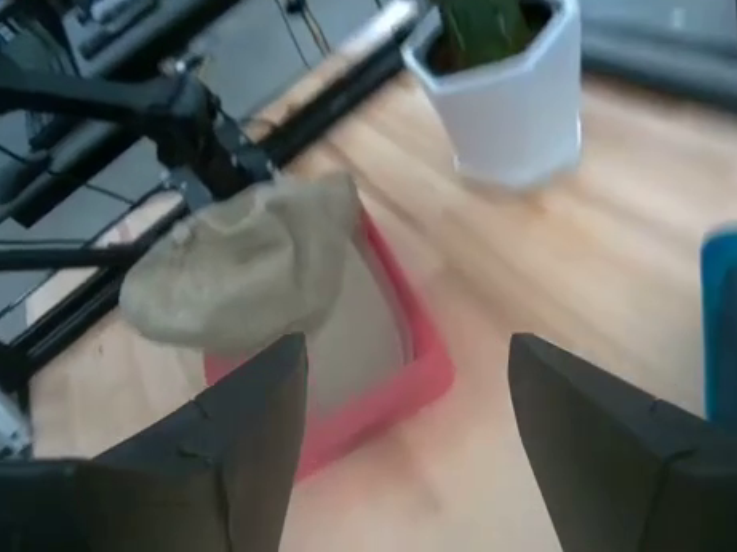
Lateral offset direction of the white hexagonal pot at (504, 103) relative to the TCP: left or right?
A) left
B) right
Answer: B)
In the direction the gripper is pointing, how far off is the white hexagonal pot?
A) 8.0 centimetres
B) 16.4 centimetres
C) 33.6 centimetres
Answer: C)
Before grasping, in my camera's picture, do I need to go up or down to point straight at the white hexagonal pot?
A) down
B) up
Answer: B)
